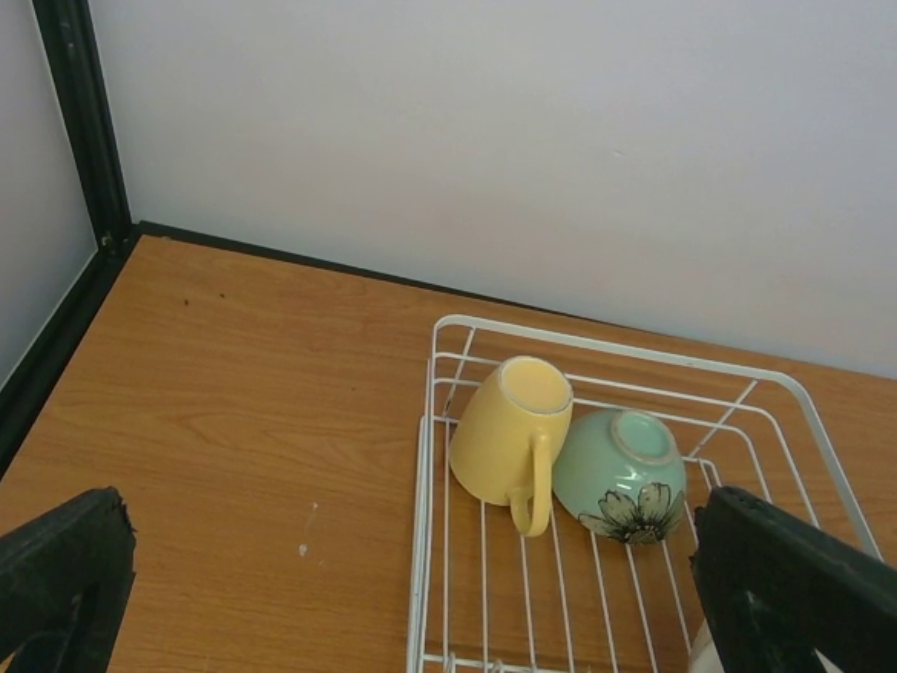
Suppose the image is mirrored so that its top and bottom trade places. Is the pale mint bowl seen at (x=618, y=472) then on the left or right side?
right
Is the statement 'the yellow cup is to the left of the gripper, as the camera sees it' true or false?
false
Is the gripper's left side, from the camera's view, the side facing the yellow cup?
no
